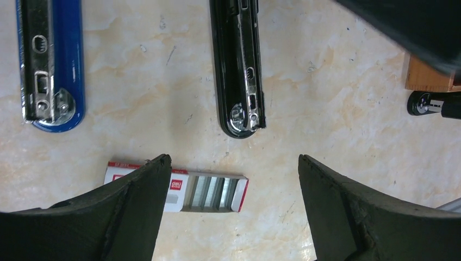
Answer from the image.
* **the box near [202, 192] separation from fingertips:** 9 cm
* **the blue stapler near [48, 17] separation from fingertips:** 14 cm
